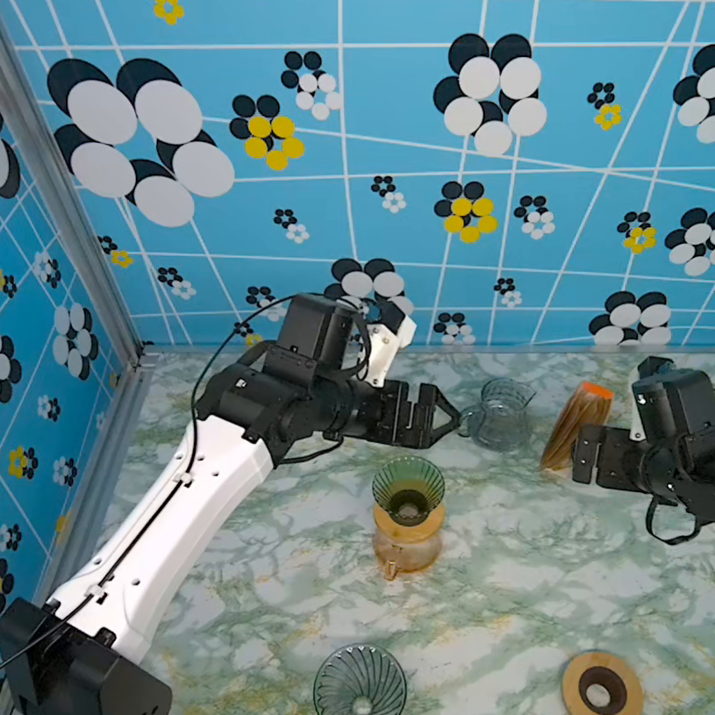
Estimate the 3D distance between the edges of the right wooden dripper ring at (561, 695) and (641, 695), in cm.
10.0
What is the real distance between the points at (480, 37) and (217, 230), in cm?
50.5
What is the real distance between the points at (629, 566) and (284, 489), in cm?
54.2
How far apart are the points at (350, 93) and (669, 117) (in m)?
0.458
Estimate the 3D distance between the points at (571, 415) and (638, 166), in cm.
39.4
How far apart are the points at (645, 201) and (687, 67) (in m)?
0.208
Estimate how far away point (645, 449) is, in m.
0.663
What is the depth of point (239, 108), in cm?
91.8
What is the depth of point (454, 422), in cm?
70.0
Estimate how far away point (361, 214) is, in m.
1.061
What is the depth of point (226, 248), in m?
1.103
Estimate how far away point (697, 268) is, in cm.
112.5
